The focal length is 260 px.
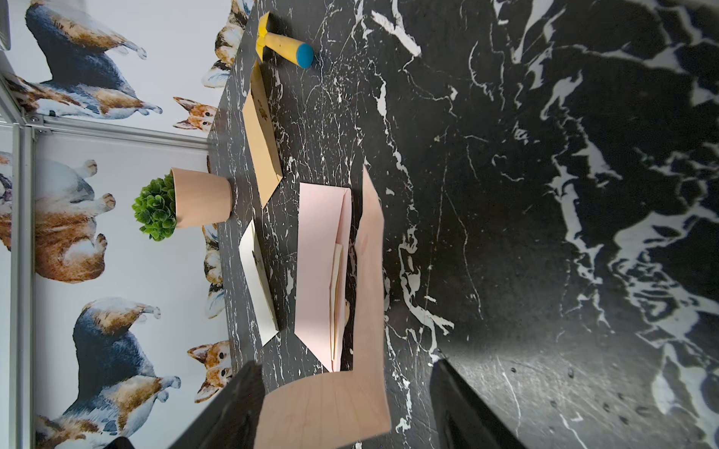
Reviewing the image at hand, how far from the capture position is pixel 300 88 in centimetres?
35.0

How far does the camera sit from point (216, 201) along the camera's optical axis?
58.8 centimetres

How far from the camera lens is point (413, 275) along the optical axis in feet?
0.729

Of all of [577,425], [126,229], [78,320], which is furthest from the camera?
[126,229]

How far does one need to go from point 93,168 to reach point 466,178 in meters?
0.960

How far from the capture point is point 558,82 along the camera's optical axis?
0.145 meters

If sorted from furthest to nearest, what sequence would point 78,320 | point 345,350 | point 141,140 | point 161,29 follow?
point 141,140 → point 78,320 → point 161,29 → point 345,350

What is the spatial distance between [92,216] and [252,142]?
54.9cm

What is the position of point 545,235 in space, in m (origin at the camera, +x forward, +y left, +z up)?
(0.152, -0.107, -0.006)

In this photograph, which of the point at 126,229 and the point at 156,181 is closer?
the point at 156,181

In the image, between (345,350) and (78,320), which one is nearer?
(345,350)

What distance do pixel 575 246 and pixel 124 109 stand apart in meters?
0.962

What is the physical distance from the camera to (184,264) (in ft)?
2.470

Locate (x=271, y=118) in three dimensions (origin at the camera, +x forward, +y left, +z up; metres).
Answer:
(0.427, 0.150, 0.167)

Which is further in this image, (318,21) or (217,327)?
(217,327)

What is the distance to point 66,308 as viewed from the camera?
0.580 meters

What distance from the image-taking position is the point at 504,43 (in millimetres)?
164

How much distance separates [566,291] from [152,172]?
988 mm

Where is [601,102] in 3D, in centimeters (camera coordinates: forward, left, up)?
(13.3, -12.0, 5.6)

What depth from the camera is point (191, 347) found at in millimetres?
713

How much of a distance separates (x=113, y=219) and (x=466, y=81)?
0.909 meters

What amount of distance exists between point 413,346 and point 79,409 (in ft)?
2.734

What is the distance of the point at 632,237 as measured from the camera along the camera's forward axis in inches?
5.02
